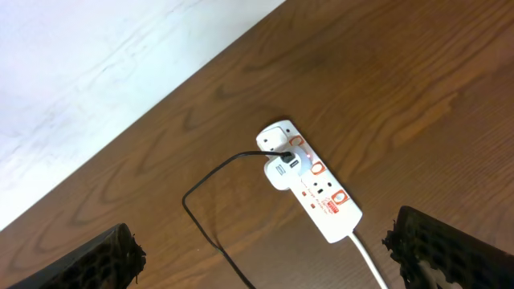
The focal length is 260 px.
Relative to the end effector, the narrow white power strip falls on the right.
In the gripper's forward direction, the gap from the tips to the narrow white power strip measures 26.1 cm.
